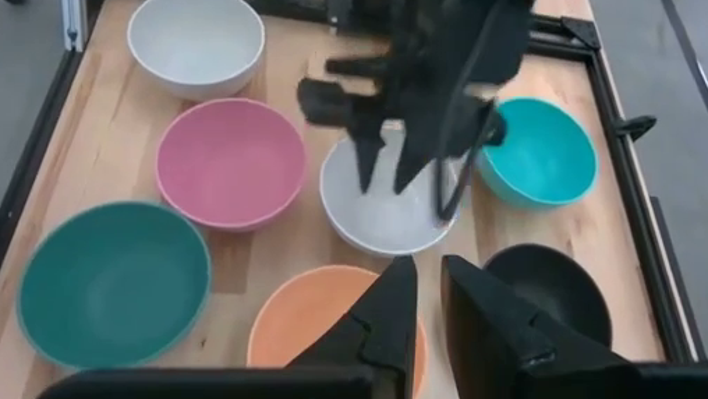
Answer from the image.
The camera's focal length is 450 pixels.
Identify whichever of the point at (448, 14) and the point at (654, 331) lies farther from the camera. point at (654, 331)
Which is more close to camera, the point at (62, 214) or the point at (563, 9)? point at (62, 214)
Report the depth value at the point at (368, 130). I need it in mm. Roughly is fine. 370
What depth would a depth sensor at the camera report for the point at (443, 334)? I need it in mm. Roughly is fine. 491
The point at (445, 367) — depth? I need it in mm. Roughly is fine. 476
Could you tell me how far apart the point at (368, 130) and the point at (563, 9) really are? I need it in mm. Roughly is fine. 594
